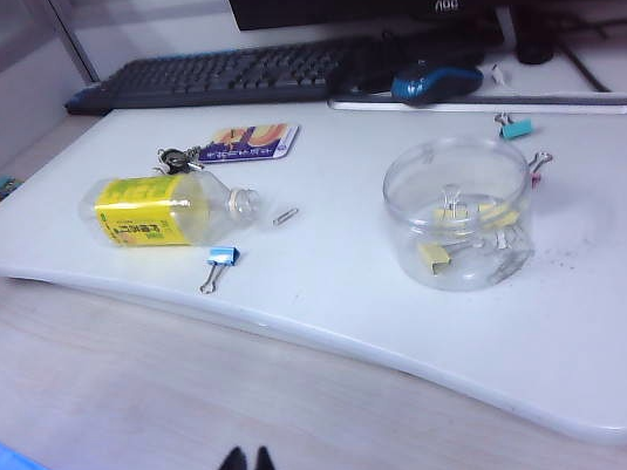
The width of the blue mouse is 39 millimeters.
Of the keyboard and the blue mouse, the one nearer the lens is the blue mouse.
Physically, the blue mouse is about 92 millimeters in length.
